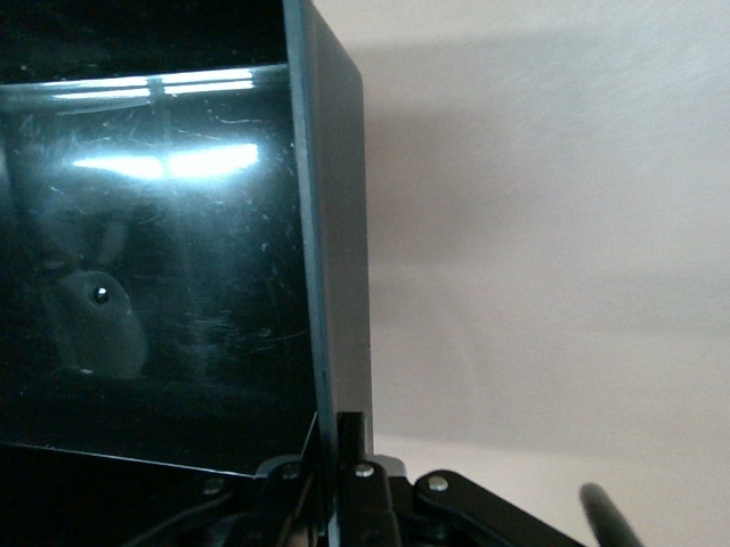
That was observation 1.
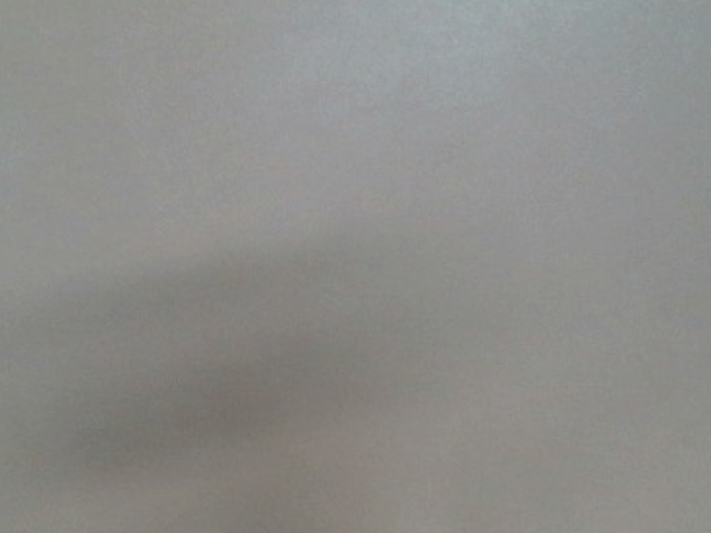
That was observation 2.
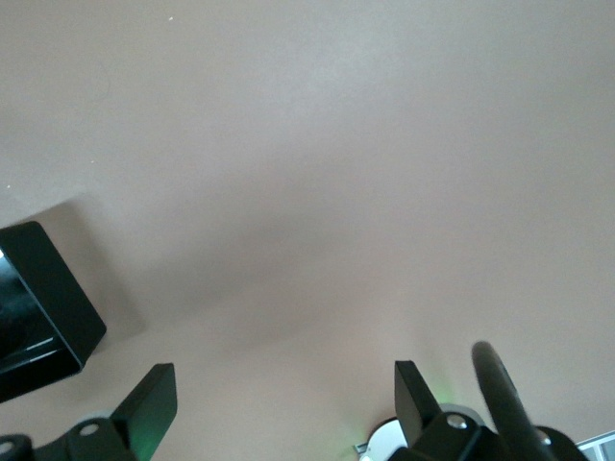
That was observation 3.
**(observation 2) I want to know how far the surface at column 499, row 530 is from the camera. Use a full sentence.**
Looking through the camera, the surface at column 499, row 530 is about 67.4 cm away.

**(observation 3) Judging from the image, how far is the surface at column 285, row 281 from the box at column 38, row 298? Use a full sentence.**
The segment joining the surface at column 285, row 281 and the box at column 38, row 298 has a length of 35.4 cm.

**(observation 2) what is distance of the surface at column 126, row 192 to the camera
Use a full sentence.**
The surface at column 126, row 192 has a depth from the camera of 62.0 cm.

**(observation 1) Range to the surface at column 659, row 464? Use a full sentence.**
The distance between the lens and the surface at column 659, row 464 is 28.7 cm.

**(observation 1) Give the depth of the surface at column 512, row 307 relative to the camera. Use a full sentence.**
The range from the camera to the surface at column 512, row 307 is 26.9 cm.

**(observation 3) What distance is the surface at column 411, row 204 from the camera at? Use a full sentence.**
The picture puts the surface at column 411, row 204 at a depth of 59.9 cm.

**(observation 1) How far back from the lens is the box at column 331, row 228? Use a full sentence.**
The picture puts the box at column 331, row 228 at a depth of 12.1 cm.

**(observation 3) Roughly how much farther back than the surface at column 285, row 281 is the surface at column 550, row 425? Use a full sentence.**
Subtracting the depth of the surface at column 285, row 281 from that of the surface at column 550, row 425 gives 10.7 cm.

